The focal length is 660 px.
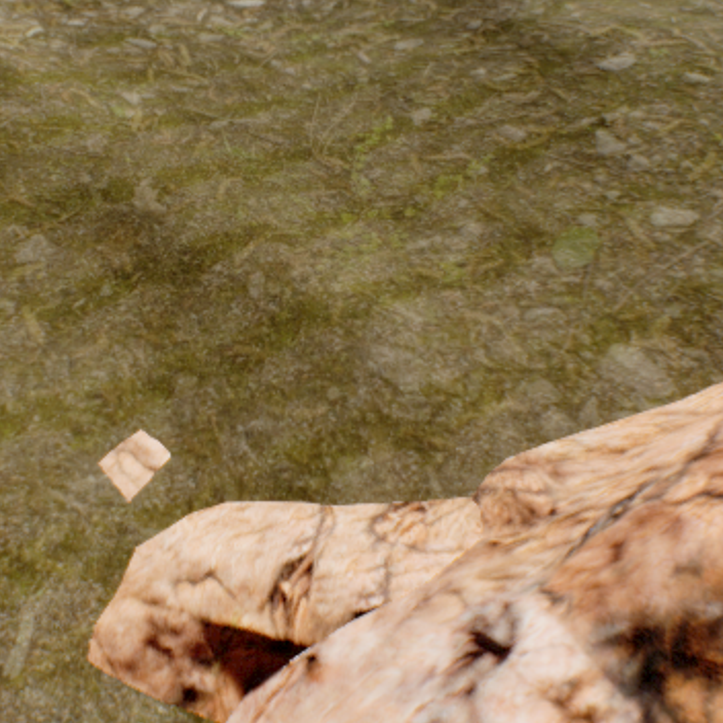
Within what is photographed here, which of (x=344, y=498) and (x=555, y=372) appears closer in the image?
(x=344, y=498)

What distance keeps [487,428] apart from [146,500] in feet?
21.6

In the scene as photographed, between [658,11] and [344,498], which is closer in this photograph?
[344,498]

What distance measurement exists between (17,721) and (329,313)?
9167 millimetres

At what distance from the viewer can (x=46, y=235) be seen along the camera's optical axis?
16.0m

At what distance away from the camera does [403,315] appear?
14.9 metres

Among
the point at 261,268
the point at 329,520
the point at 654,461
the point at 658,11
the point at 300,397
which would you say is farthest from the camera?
the point at 658,11

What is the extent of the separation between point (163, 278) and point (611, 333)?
10.1 metres

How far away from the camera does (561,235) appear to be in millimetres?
16601

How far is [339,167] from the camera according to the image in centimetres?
1878

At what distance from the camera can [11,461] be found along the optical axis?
486 inches

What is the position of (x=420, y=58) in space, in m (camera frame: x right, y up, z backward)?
(2.04, 10.83, -22.67)

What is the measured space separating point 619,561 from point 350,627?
4129 mm

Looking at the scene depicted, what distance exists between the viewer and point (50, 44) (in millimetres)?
21454

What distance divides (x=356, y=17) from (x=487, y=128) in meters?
9.72

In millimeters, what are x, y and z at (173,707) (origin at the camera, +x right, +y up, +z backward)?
(-2910, -5134, -10413)

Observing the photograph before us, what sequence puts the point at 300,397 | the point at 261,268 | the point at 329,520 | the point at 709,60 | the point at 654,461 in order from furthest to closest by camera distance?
the point at 709,60 → the point at 261,268 → the point at 300,397 → the point at 329,520 → the point at 654,461

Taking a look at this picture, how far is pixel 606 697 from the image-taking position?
22.9 feet

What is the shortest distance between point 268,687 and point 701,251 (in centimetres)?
1277

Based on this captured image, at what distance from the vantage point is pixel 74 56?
836 inches

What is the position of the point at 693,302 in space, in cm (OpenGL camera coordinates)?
(683, 136, -1497)

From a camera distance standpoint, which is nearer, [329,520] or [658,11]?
[329,520]

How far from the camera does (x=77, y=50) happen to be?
21.6 meters
